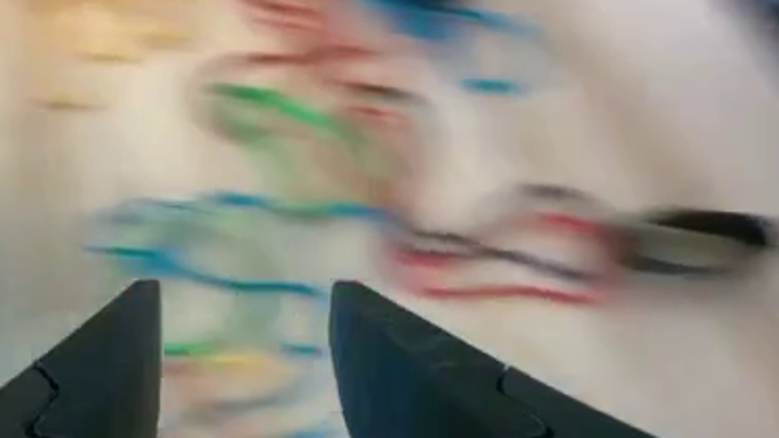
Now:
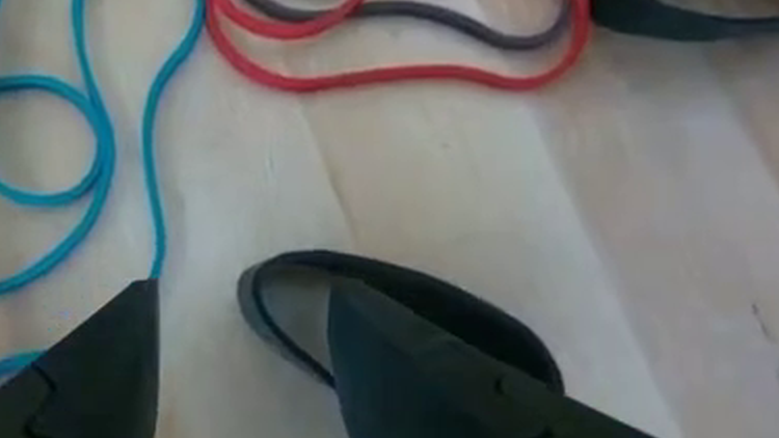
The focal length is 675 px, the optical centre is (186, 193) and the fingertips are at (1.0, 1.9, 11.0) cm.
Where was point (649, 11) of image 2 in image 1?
[648, 262]
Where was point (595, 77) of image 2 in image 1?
[622, 298]
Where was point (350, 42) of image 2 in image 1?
[470, 271]
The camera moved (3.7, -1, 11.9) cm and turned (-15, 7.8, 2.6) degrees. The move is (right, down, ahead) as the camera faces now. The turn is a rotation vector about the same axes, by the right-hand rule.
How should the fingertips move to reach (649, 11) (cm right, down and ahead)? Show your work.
Match in image 1: (648, 262)
Lens distortion: small
Without the rotation = (648, 262) rotated by (15, -7.8, -2.6) degrees = (526, 68)
Disparity in x = 526 - 649 = -123 px
Pixels from centre = 526 - 186 = 340 px
Depth = (focal length * move right - pixels from centre * move ahead) / disparity = (675 * 3.7 - 340 * 11.9) / (-123) = (2497.5 - 4046) / (-123) = -1548.5 / (-123) = 12.6 cm
Right of the camera ≈ 8.8 cm
Down from the camera ≈ -3.4 cm
Offset = (right, down, depth) - fingertips = (8.8, -3.4, 12.6) - (1.0, 1.9, 11.0) = (7.8, -5.3, 1.6) cm
Between the fingers? no
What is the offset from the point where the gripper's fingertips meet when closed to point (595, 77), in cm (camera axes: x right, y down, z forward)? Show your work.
Match in image 1: (622, 298)
Lens distortion: small
Without the rotation = (622, 298) rotated by (15, -7.8, -2.6) degrees = (501, 102)
Disparity in x = 501 - 595 = -94 px
Pixels from centre = 501 - 186 = 315 px
Depth = (focal length * move right - pixels from centre * move ahead) / disparity = (675 * 3.7 - 315 * 11.9) / (-94) = (2497.5 - 3748.5) / (-94) = -1251 / (-94) = 13.3 cm
Right of the camera = (x - centre x) * depth / focal length = (595 - 186) * 13.3 / 675 = 8.1 cm
Down from the camera = (y - centre y) * depth / focal length = (77 - 193) * 13.3 / 675 = -2.3 cm
Offset = (right, down, depth) - fingertips = (8.1, -2.3, 13.3) - (1.0, 1.9, 11.0) = (7.1, -4.2, 2.3) cm
Between the fingers? no
